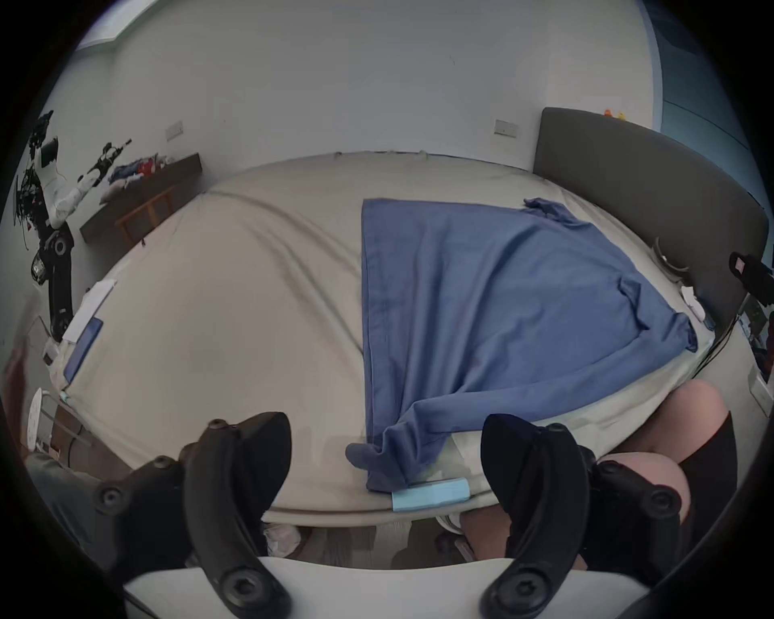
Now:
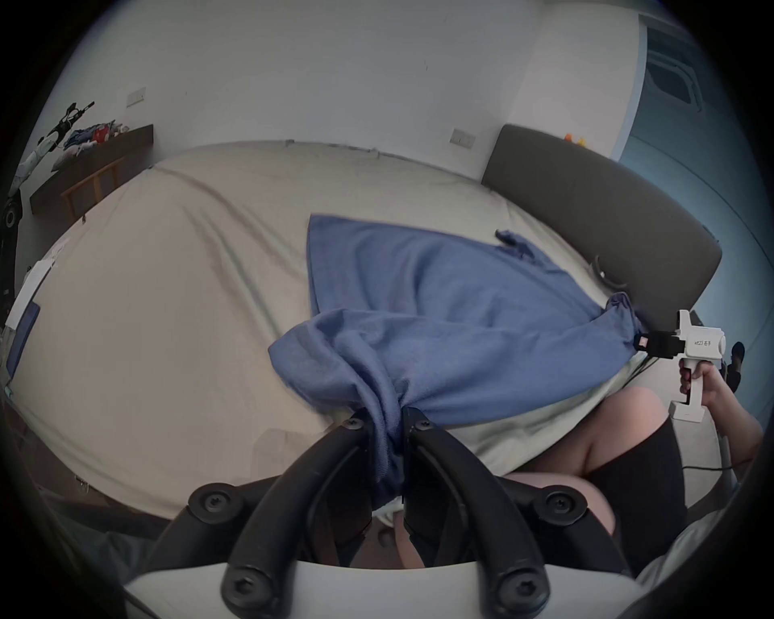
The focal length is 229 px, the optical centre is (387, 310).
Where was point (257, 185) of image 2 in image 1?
[314, 197]
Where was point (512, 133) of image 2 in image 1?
[553, 116]
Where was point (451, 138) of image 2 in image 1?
[495, 130]
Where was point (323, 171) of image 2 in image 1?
[376, 177]
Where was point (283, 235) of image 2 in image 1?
[348, 242]
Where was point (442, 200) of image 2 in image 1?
[498, 194]
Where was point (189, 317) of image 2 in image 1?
[262, 324]
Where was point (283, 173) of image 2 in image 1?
[337, 184]
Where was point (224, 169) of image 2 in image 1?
[278, 186]
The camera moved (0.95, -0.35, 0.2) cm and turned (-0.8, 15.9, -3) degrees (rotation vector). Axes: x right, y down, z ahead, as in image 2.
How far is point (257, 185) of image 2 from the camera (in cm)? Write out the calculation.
Same point in image 1: (314, 197)
Lens distortion: too large to triangulate
Estimated depth ≈ 42.9 cm
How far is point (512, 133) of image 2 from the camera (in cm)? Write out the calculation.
Same point in image 1: (553, 116)
Lens distortion: too large to triangulate
Estimated depth ≈ 101.6 cm
